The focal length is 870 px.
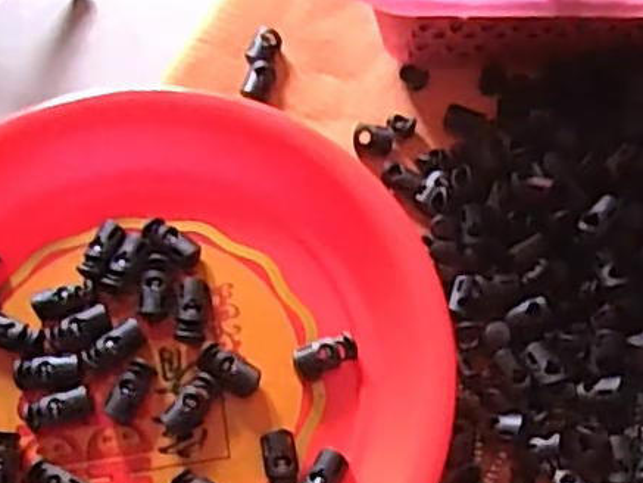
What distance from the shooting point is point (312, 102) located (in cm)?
45.1

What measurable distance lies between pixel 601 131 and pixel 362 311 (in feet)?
0.448

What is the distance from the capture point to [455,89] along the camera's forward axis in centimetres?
45.1

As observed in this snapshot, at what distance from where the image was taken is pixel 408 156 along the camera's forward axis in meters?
0.434

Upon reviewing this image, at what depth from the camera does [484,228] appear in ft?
1.305

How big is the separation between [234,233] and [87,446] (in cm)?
11.5

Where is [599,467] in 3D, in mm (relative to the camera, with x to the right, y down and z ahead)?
(115, 94, 349)

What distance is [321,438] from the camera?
35.6 centimetres

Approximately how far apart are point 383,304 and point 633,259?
11.3cm

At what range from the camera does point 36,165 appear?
0.406 metres

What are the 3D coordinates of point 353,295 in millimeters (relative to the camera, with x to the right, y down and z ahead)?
(14, 24, 379)

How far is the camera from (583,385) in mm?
362

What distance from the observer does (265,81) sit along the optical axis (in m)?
0.449

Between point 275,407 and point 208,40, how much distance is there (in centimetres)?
20.1

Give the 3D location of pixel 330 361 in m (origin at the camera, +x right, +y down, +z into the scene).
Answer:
(0.004, 0.051, 0.364)

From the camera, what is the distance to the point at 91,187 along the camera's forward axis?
0.408m

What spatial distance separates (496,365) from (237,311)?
11.5 cm

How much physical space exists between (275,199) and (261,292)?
0.044 m
